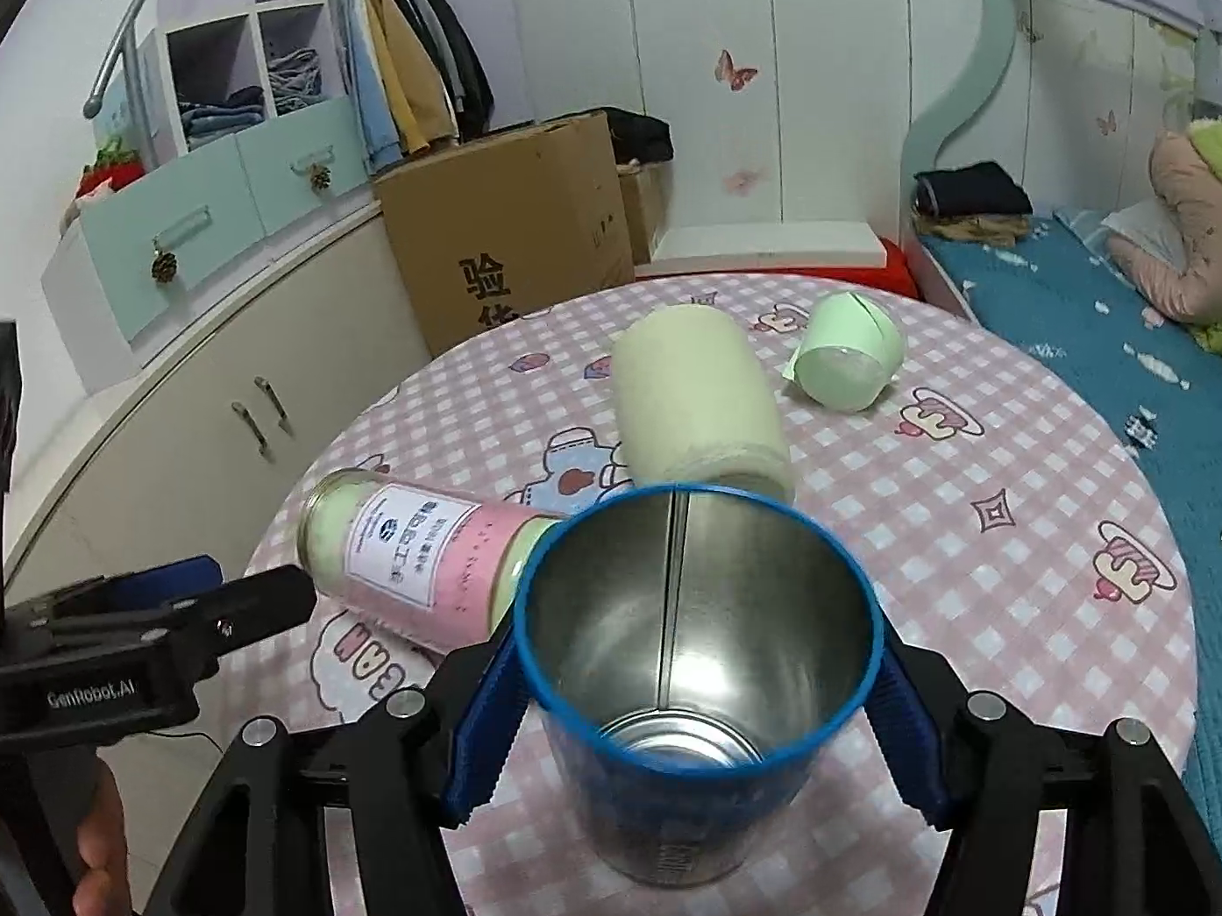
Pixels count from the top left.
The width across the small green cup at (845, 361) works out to 5.7 cm.
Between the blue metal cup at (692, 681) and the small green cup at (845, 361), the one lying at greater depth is the small green cup.
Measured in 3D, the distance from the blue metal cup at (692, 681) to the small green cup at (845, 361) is 19.9 cm.
